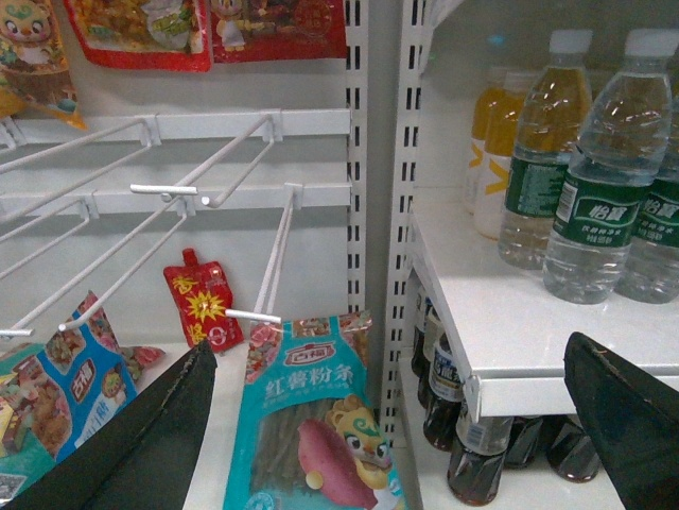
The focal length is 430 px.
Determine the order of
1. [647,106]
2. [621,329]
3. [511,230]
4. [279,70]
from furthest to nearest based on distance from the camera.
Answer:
[279,70] > [511,230] > [621,329] > [647,106]

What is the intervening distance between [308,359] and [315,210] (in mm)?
215

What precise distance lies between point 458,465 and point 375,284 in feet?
0.988

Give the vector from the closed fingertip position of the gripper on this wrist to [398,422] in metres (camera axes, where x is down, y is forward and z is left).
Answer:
(0.241, 0.622, -0.071)

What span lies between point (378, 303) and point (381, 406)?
20.0cm

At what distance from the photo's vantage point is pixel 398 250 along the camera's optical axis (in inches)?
25.88

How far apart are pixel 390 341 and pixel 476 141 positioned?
1.225ft

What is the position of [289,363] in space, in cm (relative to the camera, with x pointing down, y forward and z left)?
(14.1, 61.6, 9.0)

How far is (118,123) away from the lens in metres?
0.510

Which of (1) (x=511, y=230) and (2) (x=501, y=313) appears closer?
(2) (x=501, y=313)

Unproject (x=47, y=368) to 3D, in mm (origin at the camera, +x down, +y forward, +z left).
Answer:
(90, 374, 269)

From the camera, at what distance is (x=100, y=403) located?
1.420 ft

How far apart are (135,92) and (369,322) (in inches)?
17.97

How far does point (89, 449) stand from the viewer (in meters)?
0.067

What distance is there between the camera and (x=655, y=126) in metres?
0.318

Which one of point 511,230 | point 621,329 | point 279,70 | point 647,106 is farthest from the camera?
point 279,70

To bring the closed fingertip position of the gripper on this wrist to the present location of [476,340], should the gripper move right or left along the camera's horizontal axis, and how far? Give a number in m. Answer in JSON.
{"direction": "right", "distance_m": 0.094}

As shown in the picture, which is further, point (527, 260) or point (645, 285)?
point (527, 260)

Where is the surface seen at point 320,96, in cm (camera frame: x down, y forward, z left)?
(-21.5, 53.7, 3.8)

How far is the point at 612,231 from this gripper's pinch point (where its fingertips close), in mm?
330

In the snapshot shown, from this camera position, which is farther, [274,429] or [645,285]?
[274,429]

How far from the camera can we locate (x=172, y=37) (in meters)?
0.458

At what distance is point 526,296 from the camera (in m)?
0.405

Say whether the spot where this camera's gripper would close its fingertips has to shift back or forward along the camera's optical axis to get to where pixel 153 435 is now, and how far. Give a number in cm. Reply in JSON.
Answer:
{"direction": "back", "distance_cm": 2.8}

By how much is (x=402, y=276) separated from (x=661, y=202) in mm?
380

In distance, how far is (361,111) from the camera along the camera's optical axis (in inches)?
22.02

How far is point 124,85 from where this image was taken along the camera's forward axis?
0.506 m
